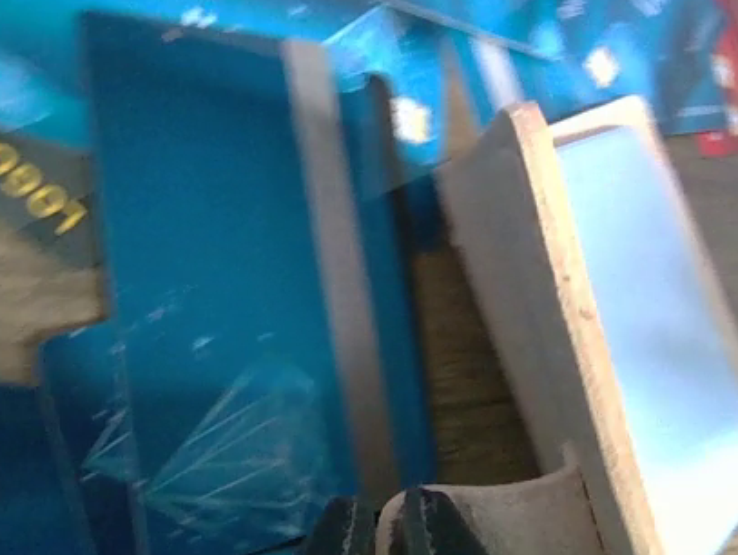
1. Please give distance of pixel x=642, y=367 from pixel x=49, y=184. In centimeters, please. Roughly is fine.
Estimated: 12 cm.
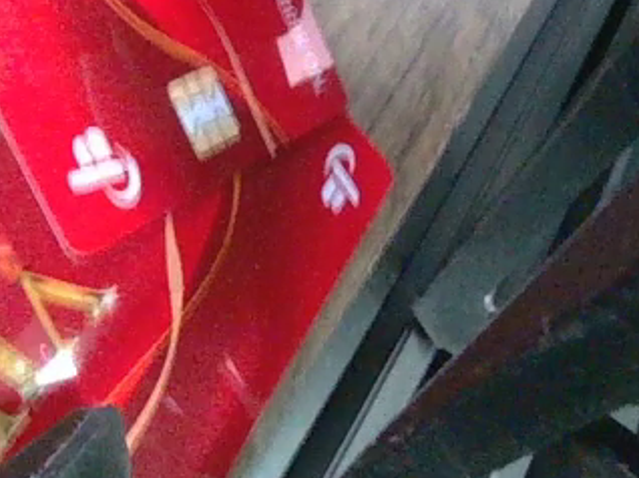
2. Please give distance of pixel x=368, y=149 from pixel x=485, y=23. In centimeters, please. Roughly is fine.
Estimated: 5 cm.
